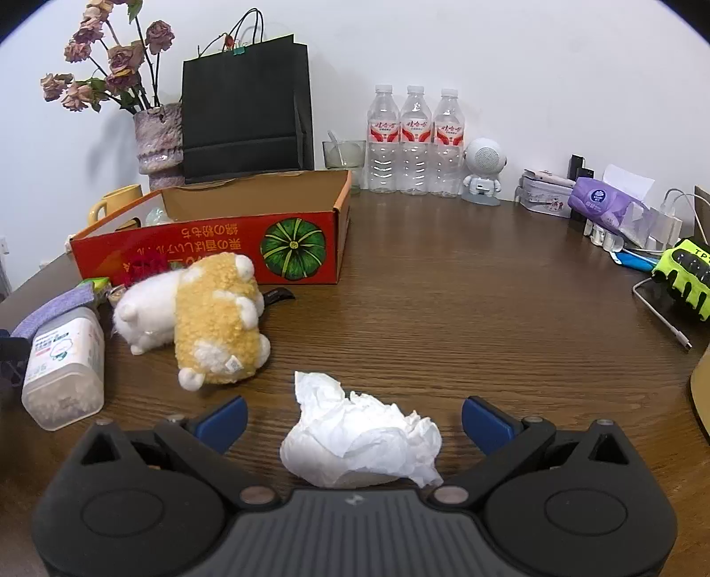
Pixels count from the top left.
> Okay, pixel [121, 424] versus pixel [539, 463]: which one's closer to the camera?
pixel [539, 463]
> What's the camera's distance to pixel [111, 381]?
0.194 m
> Range to pixel [381, 353]?
0.225 m
> Determine the additional camera distance of pixel [193, 258] over pixel [443, 373].
0.081 m
